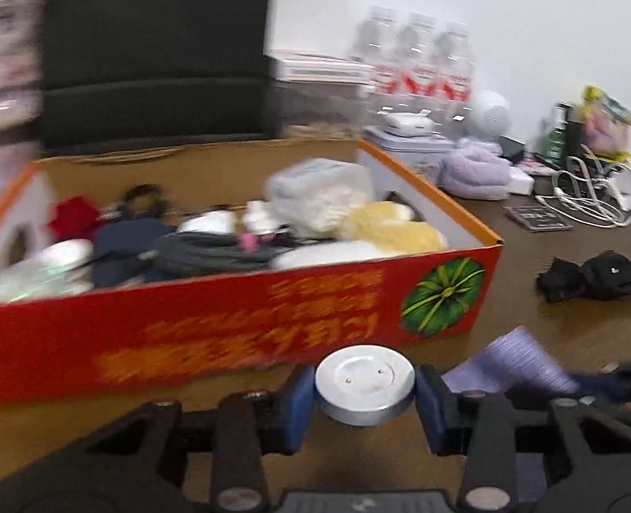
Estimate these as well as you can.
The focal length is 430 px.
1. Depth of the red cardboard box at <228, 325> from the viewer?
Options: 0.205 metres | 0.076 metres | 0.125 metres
0.205 metres
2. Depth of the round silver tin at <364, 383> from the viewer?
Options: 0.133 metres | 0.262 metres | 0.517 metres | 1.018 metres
0.133 metres
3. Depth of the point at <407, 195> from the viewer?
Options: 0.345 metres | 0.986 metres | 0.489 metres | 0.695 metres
0.345 metres
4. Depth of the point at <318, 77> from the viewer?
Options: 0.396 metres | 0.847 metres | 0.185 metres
0.396 metres
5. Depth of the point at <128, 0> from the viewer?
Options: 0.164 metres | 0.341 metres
0.341 metres
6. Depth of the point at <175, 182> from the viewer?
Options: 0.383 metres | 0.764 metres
0.383 metres
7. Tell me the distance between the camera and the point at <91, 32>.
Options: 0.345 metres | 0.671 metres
0.345 metres
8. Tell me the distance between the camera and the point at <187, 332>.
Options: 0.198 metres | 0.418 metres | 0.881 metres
0.198 metres
